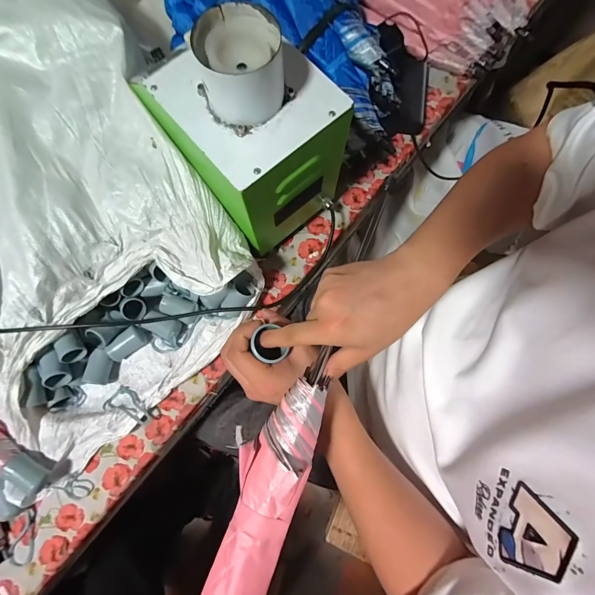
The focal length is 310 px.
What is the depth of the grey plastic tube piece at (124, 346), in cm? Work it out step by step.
Edge pixels: (109, 356), (145, 330)
Real span ≈ 7.5 cm
Apparent span = sqrt((145 - 109)^2 + (356 - 330)^2) = 44 px
Depth = focal length * real span / apparent span = 310 * 7.5 / 44 = 52.8 cm
